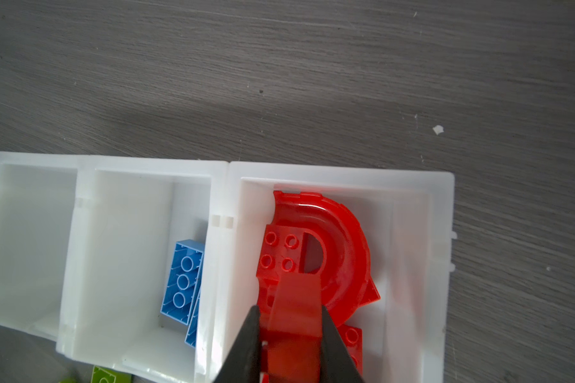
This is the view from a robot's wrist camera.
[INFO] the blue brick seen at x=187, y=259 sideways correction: 9 centimetres left
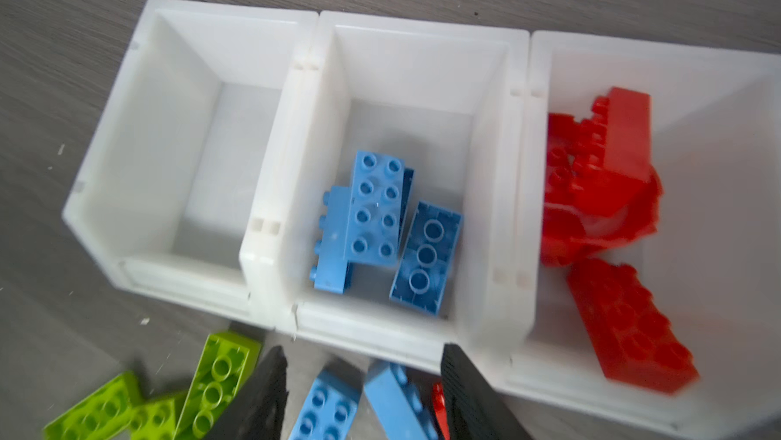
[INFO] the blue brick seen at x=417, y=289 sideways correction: 3 centimetres right
